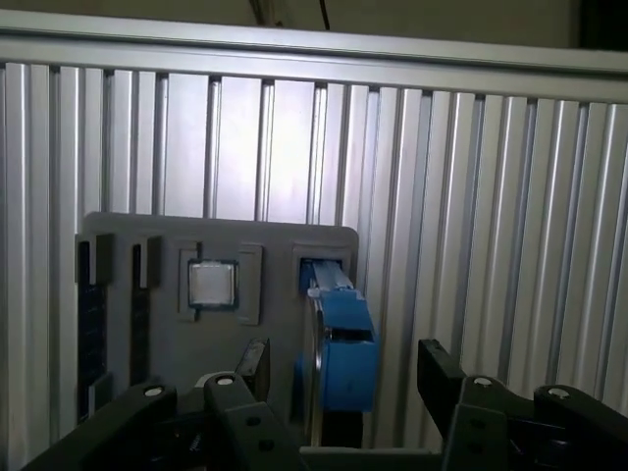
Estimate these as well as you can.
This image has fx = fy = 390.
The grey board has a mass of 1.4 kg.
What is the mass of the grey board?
1.4 kg
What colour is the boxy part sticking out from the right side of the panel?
Bright blue
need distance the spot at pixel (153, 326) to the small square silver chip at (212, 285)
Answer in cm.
5.9
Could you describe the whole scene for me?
A flat grey board with slots and raised holders stands in front of a ribbed, silvery metal wall. It holds a small pale square piece and a blue part that sticks out on the right, with dark strips on the left. Black gripper fingers reach in from the bottom of the view.
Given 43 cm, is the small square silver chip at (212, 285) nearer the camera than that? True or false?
True
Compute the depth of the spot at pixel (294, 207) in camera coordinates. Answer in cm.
29.4
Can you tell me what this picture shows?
A robot gripper's dark fingers are in front of a grey board with parts fitted to it, set against a ribbed metal wall.
